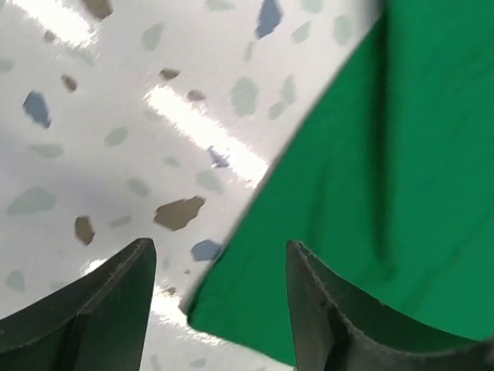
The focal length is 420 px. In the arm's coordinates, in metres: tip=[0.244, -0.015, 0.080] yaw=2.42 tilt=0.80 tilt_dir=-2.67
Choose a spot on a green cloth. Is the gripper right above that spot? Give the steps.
Green cloth: at (428, 178)
Going straight down, the gripper lands at: (175, 213)
Error right in the picture ~ 0.163 m
Error up in the picture ~ 0.013 m
Picture right, in the arm's axes = (cos(yaw), sin(yaw)) = (cos(2.42), sin(2.42)) = (-0.751, 0.661)
Picture up, in the arm's axes = (-sin(yaw), cos(yaw)) = (-0.661, -0.751)
Move = error right * picture right + error up * picture up = 0.163 * (-0.751, 0.661) + 0.013 * (-0.661, -0.751) = (-0.131, 0.098) m
New position = tip + move = (0.244, -0.015) + (-0.131, 0.098) = (0.113, 0.083) m
Distance to move = sqrt((-0.131)**2 + 0.098**2) = 0.164 m
Lined up (within 0.02 m)? 0.164 >= 0.02, so no
